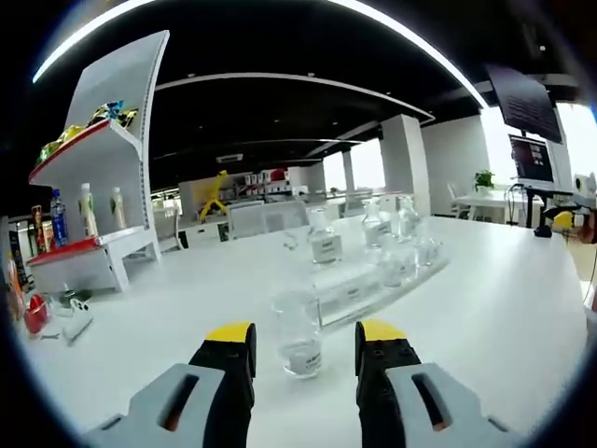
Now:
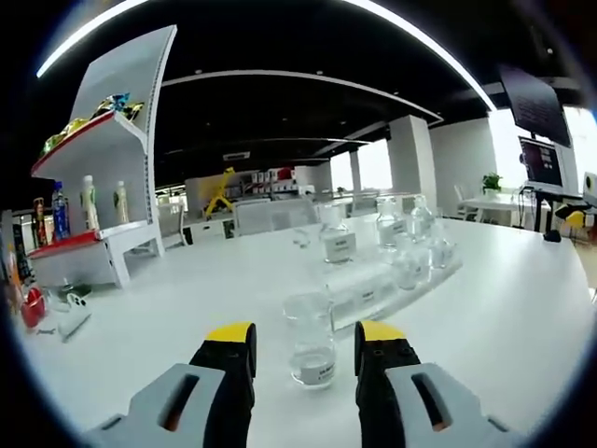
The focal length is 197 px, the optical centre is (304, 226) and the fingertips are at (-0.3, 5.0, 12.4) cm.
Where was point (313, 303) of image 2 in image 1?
[300, 300]
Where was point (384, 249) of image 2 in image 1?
[370, 250]
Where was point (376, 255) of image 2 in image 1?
[362, 255]
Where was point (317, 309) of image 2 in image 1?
[303, 304]
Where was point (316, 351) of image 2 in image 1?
[304, 343]
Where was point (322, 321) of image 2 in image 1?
[307, 315]
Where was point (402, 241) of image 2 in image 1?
[387, 241]
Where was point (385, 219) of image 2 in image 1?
[371, 221]
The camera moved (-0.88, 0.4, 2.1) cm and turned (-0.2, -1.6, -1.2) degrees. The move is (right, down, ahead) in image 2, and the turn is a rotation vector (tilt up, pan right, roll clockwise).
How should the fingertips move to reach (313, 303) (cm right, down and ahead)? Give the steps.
Same point in image 1: (300, 300)
Lens distortion: too large to triangulate
Estimated depth ≈ 14.8 cm
Right of the camera ≈ 0.7 cm
Down from the camera ≈ 6.1 cm
From the fingertips = (right, down, depth) - fingertips = (0.7, 6.1, 14.8) - (-0.3, 5.0, 12.4) = (1.0, 1.1, 2.4) cm
Would the fingertips close on that exact spot? no
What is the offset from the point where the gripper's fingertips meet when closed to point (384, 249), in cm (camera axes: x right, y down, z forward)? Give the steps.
Same point in image 1: (370, 250)
Lens distortion: small
With the camera's turn undone = (370, 250) rotated by (0.2, 1.6, 1.2) degrees = (376, 251)
Disparity in x = 376 - 384 = -8 px, too small to triangulate
Estimated depth ≈ 29.0 cm
Right of the camera ≈ 12.6 cm
Down from the camera ≈ 3.6 cm
From the fingertips = (right, down, depth) - fingertips = (12.6, 3.6, 29.0) - (-0.3, 5.0, 12.4) = (12.9, -1.4, 16.6) cm
Would the fingertips close on that exact spot? no
